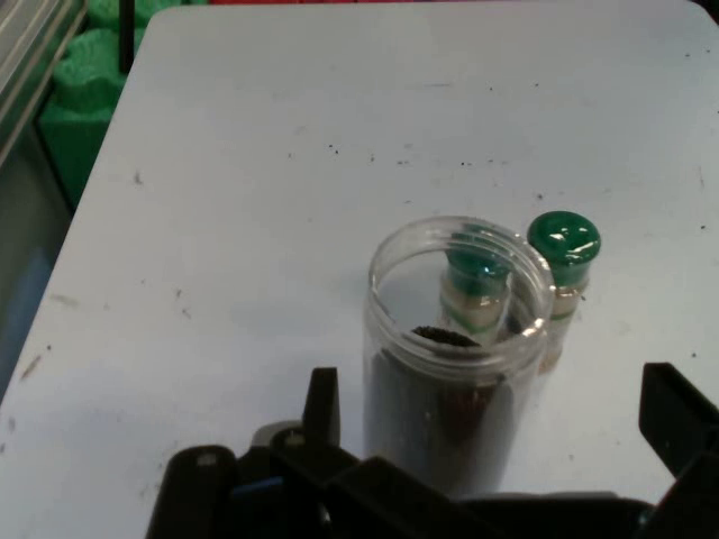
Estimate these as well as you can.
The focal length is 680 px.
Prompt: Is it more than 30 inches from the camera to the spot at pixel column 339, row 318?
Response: No

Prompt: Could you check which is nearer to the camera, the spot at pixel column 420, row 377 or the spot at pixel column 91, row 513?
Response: The spot at pixel column 420, row 377

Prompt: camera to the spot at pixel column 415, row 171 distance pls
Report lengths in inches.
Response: 21.7 inches

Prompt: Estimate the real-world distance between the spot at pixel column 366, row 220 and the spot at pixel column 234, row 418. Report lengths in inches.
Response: 7.3 inches

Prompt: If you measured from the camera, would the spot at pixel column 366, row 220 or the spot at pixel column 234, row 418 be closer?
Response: The spot at pixel column 234, row 418

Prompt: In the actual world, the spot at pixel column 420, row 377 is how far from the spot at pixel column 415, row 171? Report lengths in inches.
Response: 13.2 inches

